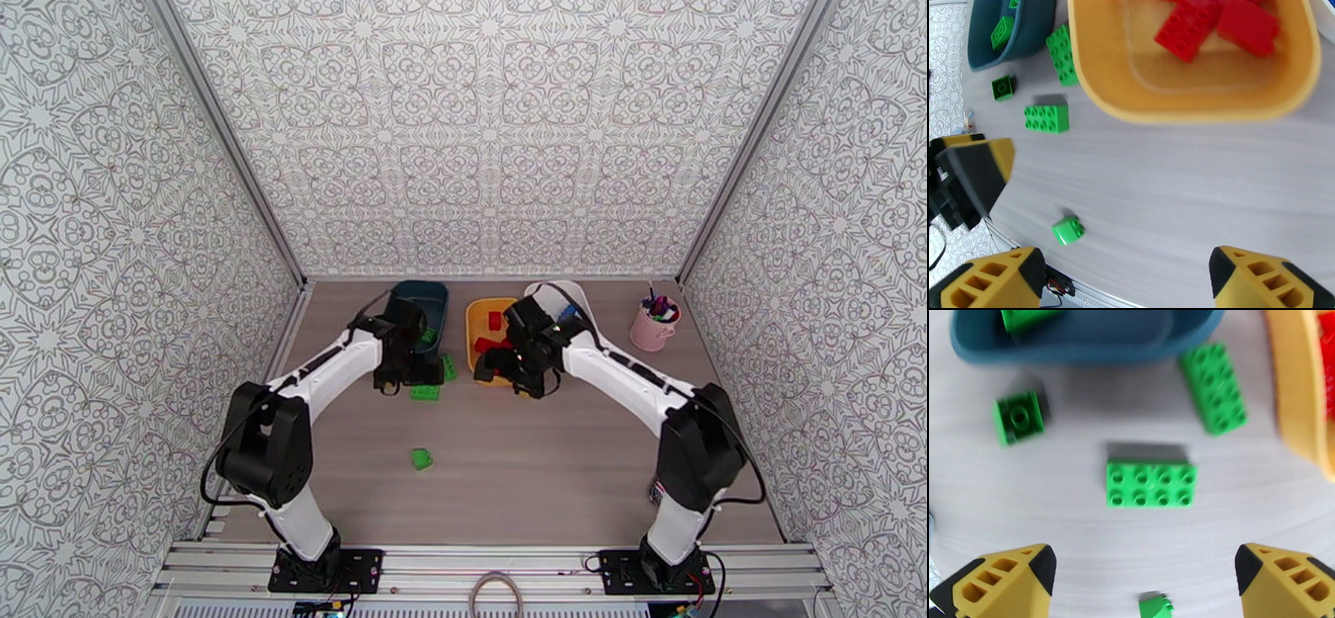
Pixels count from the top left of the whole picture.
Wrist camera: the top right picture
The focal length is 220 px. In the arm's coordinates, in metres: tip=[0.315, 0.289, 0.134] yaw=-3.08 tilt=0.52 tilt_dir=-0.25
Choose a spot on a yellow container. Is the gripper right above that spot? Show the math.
Yellow container: pixel (1193, 109)
Going straight down, the gripper lands at: (1195, 172)
Gap right in the picture ≈ 0.006 m
Gap up in the picture ≈ 0.063 m
Picture right, in the arm's axes = (cos(yaw), sin(yaw)) = (cos(-3.08), sin(-3.08)) = (-0.998, -0.062)
Picture up, in the arm's axes = (-sin(yaw), cos(yaw)) = (0.062, -0.998)
Move = gap right × picture right + gap up × picture up = 0.006 × (-0.998, -0.062) + 0.063 × (0.062, -0.998) = (-0.002, -0.063) m
Target = tip + move = (0.315, 0.289) + (-0.002, -0.063) = (0.313, 0.226) m
Length of the move = √((-0.002)² + (-0.063)²) = 0.063 m
Lined up (within 0.02 m)? 0.063 ≥ 0.02, so no
